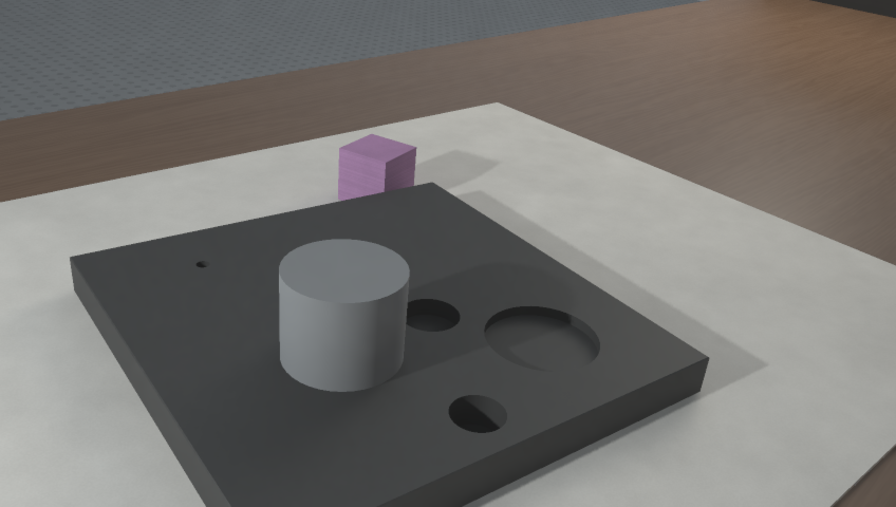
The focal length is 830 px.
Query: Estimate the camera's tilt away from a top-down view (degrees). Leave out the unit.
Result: 62
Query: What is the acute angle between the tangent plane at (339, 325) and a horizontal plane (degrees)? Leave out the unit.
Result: 90
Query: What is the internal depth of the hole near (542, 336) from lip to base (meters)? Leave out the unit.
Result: 0.005
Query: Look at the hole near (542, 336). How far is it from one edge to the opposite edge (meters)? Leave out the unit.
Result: 0.052
